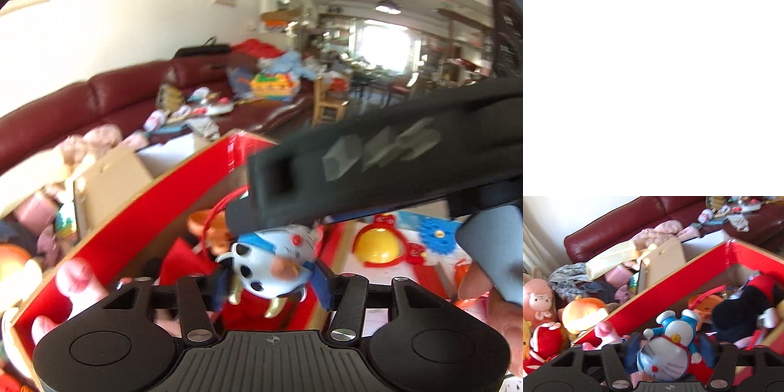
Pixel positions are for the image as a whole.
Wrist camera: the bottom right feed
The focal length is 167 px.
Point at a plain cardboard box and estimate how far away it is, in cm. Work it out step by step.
Position in the image: (663, 263)
Endpoints: (639, 278), (682, 248)
Size in pixels = sqrt((682 - 639)^2 + (278 - 248)^2) = 52 px
True size: about 24.6 cm
Distance = focal length * true size / size in pixels = 167 * 24.6 / 52 = 79.0 cm
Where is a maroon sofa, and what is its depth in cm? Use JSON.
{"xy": [687, 200], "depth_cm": 141.3}
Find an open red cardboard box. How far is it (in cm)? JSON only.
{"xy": [665, 285], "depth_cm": 40.3}
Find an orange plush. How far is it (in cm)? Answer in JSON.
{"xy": [701, 303], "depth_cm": 40.3}
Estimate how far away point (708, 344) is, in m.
0.10
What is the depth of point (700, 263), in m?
0.41
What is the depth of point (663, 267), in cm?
74.9
